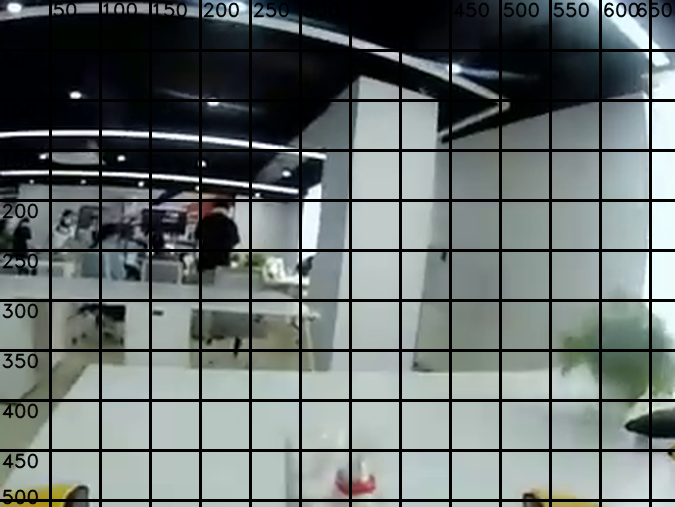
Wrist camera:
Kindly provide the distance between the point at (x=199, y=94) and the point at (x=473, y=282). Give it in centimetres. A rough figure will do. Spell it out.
Three hundred twenty-four centimetres
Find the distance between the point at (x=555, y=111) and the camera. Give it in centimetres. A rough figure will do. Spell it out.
Two hundred seventy-two centimetres
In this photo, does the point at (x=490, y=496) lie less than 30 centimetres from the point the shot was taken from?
No
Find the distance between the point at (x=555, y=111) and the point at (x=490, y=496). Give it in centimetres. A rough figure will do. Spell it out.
Three hundred three centimetres
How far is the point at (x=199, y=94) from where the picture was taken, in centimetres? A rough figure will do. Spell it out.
Three hundred eighty-four centimetres
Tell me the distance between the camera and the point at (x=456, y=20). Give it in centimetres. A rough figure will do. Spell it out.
Two hundred thirty-three centimetres
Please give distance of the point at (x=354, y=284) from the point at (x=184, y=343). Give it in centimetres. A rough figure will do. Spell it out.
One hundred twenty-six centimetres
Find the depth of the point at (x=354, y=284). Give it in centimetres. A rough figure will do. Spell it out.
Two hundred ninety-one centimetres
